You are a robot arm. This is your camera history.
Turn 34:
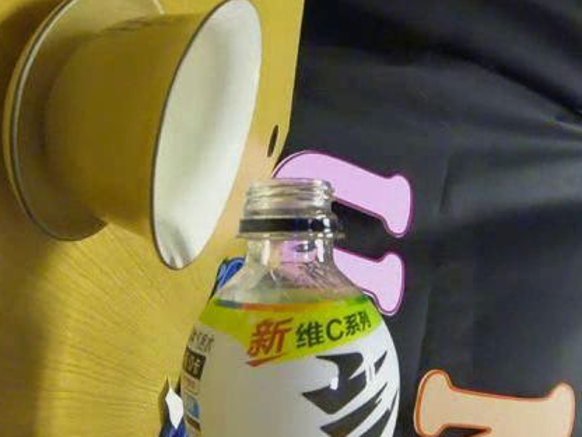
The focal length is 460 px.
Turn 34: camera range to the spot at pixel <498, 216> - 73 cm
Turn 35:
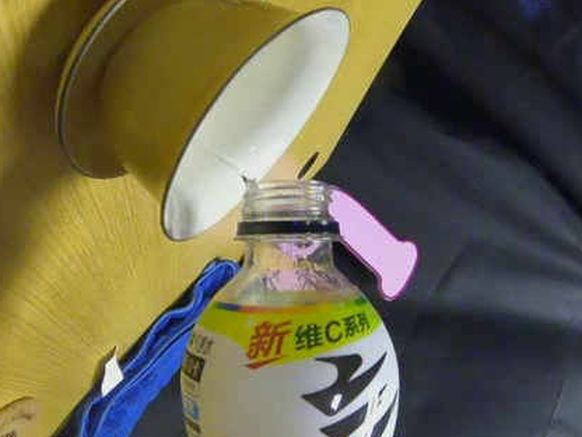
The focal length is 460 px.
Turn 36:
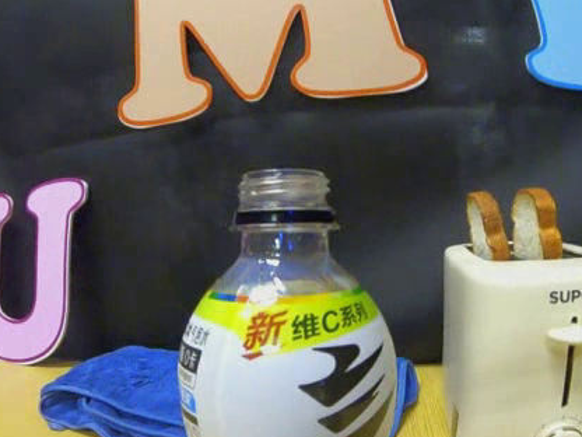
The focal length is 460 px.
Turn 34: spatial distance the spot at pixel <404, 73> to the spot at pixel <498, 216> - 35 cm
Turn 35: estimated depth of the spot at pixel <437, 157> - 97 cm
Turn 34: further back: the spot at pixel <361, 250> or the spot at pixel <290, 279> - The spot at pixel <361, 250>
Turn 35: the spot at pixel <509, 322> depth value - 86 cm
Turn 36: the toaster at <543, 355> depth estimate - 23 cm
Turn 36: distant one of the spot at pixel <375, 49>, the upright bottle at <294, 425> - The spot at pixel <375, 49>
